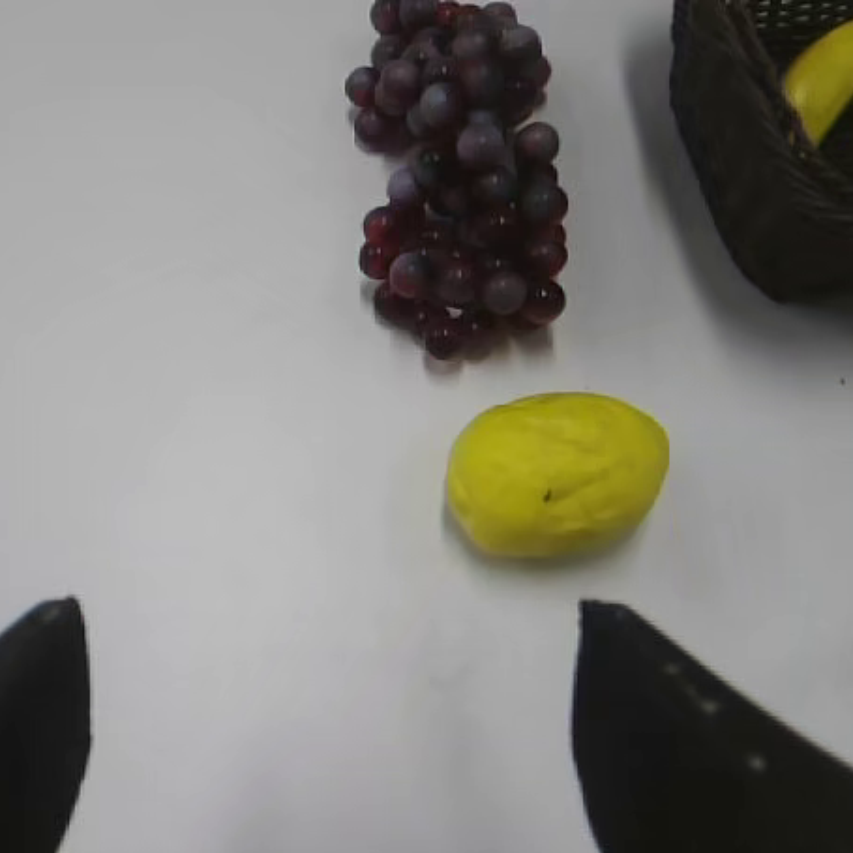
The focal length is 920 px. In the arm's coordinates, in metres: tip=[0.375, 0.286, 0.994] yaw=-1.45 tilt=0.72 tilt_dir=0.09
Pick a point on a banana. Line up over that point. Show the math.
Banana: pixel (842, 72)
Spot straight below the gripper: (301, 739)
Offset right in the image ≈ 0.231 m
Offset up in the image ≈ 0.280 m
Image right, in the arm's axes = (cos(yaw), sin(yaw)) = (cos(-1.45), sin(-1.45)) = (0.121, -0.993)
Image up, in the arm's axes = (-sin(yaw), cos(yaw)) = (0.993, 0.121)
Move = offset right × image right + offset up × image up = 0.231 × (0.121, -0.993) + 0.280 × (0.993, 0.121) = (0.306, -0.196) m
Goal = tip + move = (0.375, 0.286) + (0.306, -0.196) = (0.681, 0.090) m
Length of the move = √(0.306² + (-0.196)²) = 0.363 m
Lined up before moving (within 0.02 m)? 0.363 ≥ 0.02, so no
